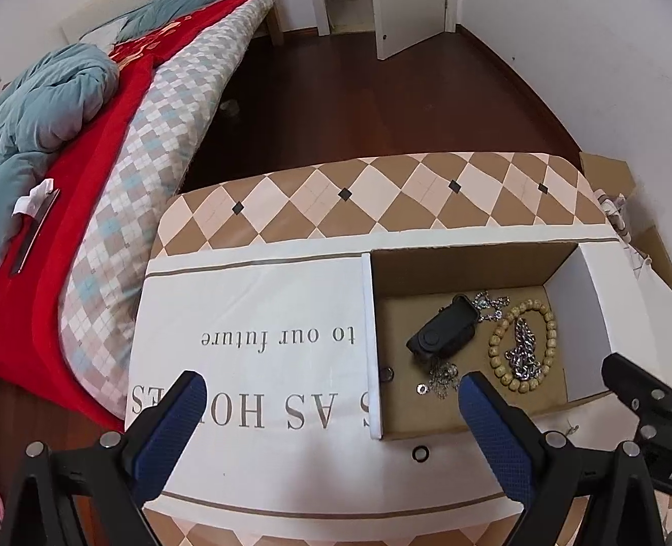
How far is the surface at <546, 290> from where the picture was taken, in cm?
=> around 24.9cm
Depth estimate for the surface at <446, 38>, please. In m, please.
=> around 1.542m
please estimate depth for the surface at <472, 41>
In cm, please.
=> around 145.7cm
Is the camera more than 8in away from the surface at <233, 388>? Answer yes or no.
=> yes
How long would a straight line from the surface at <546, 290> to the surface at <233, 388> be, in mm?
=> around 302mm
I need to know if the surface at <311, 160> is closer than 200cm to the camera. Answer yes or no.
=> yes
